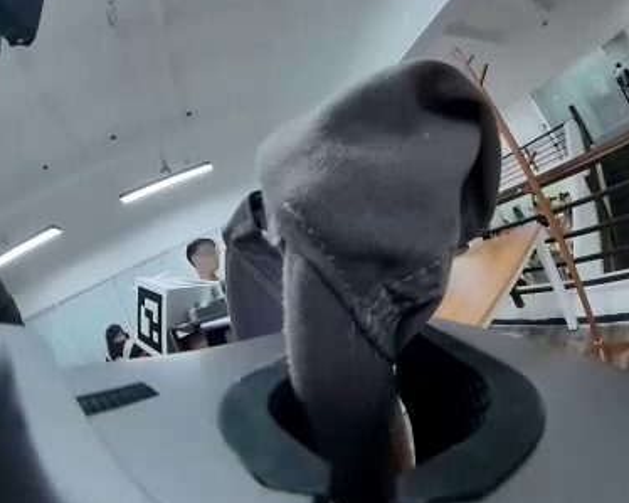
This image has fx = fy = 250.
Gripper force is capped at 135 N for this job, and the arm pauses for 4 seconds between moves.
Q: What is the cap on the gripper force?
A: The gripper force is capped at 135 N.
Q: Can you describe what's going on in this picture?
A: A bunched-up piece of dark grey fabric with visible stitching rises in front of the camera, next to a dark-rimmed opening in a grey surface. Behind it is a bright indoor space with strip lights on a pale ceiling, people in the background and railings on the right. The whole view is tilted.
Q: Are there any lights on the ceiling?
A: Yes, there are long strip lights on the ceiling.
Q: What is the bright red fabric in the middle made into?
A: The fabric is dark grey, not red.
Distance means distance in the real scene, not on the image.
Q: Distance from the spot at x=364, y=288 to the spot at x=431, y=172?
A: 4 centimetres.
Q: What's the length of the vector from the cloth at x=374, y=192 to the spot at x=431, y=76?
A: 4 centimetres.
